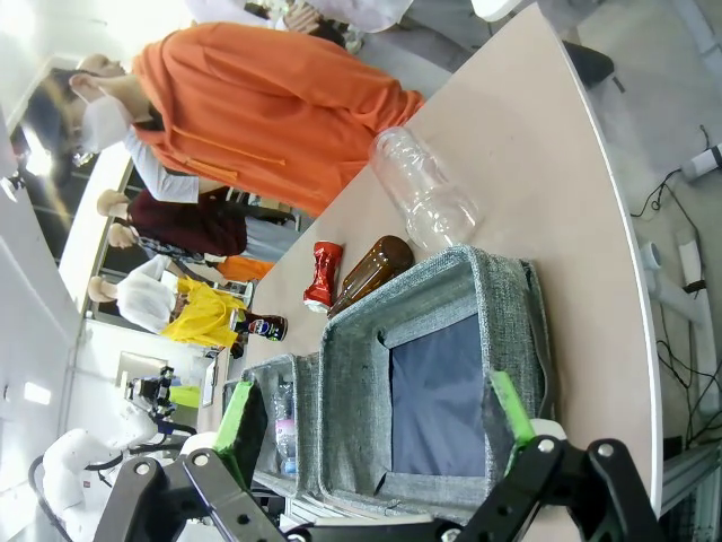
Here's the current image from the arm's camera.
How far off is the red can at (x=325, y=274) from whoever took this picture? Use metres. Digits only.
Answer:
0.724
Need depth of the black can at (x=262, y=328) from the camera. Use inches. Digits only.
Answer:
37.7
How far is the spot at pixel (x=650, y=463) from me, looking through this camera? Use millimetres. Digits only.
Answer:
211
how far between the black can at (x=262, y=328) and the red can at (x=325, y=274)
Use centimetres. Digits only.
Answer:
31.6
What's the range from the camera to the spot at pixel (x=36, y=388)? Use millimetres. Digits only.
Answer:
3574
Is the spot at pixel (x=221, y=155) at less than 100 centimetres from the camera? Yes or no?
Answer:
yes
